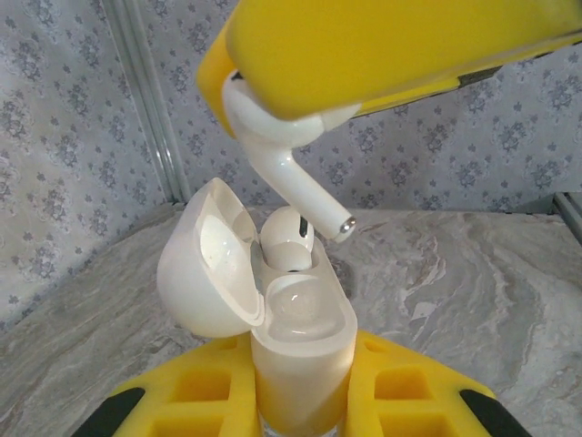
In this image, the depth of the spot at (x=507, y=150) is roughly 58 cm.
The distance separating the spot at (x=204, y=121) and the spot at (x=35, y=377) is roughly 50 cm.
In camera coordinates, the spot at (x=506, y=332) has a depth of 36 cm.
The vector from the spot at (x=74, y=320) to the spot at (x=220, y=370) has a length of 48 cm.
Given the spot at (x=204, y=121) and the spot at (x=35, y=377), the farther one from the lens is the spot at (x=204, y=121).
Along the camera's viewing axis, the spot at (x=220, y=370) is 7 cm out.
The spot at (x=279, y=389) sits 7 cm from the camera.
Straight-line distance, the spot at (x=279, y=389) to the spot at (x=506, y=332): 38 cm.
